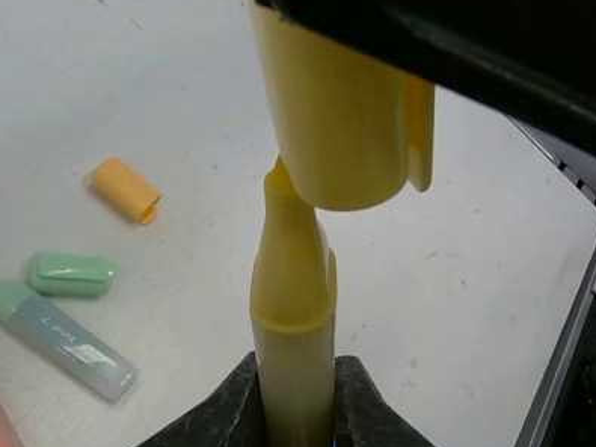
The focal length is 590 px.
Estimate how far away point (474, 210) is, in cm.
54.8
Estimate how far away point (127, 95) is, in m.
0.417
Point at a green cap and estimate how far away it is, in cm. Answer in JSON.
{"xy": [55, 274], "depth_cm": 33.2}
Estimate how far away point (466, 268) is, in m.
0.514
